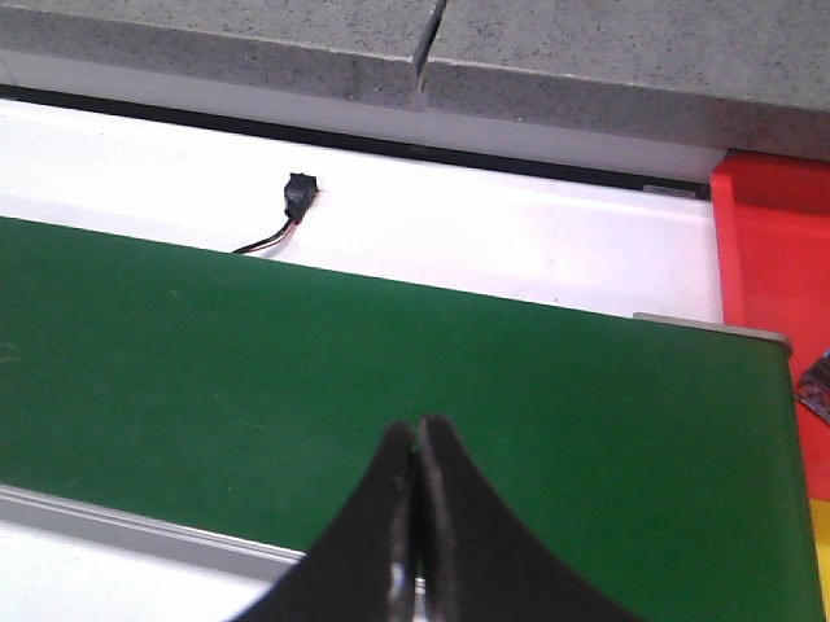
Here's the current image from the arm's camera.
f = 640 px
Determine if the end effector, advanced 90 cm along its pointing direction, would still be short of the red tray located at column 770, row 200.
Answer: no
With respect to the gripper, is the red tray located at column 770, row 200 located on the left or on the right?
Answer: right
